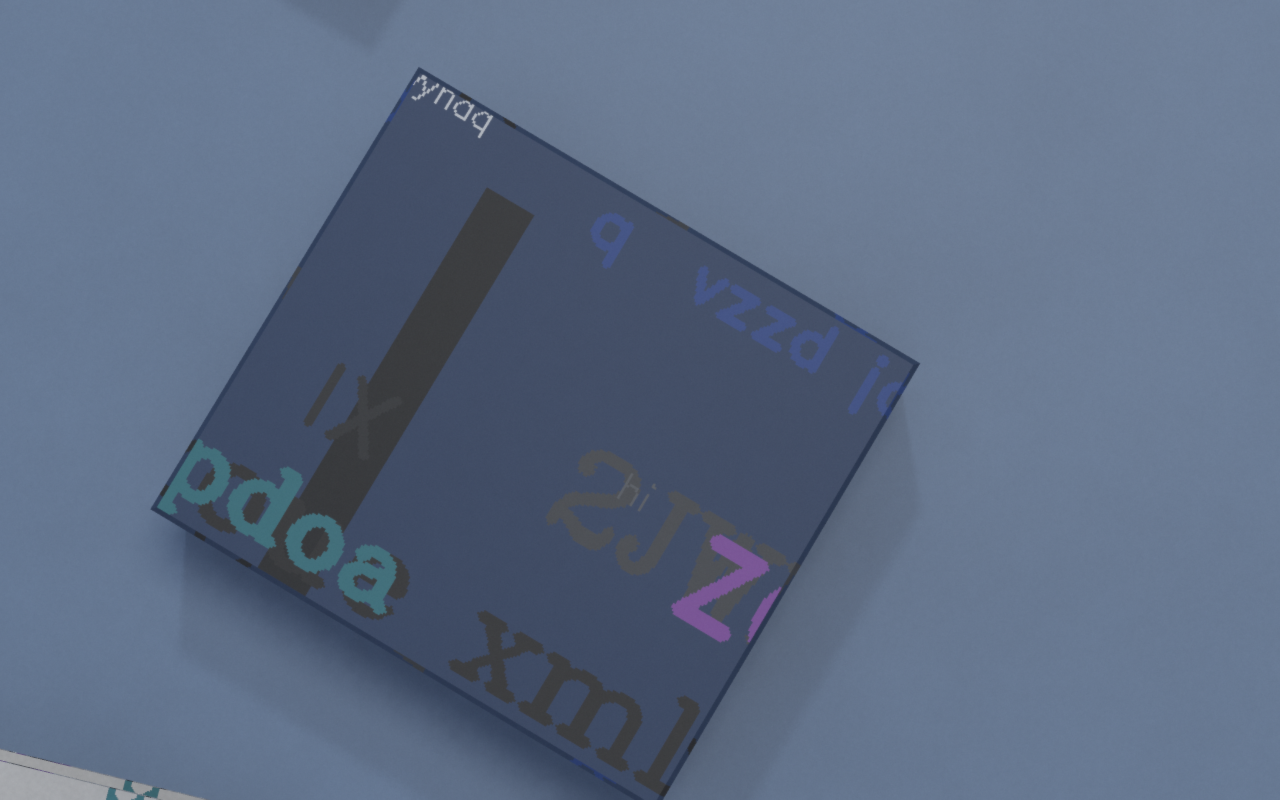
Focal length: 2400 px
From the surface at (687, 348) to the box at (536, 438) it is 0.025 m.
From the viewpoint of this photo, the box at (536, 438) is 0.337 m away.
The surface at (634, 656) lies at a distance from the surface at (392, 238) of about 0.068 m.
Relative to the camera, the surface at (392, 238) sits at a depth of 0.338 m.
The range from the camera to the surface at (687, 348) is 0.337 m.
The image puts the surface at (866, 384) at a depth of 0.337 m.
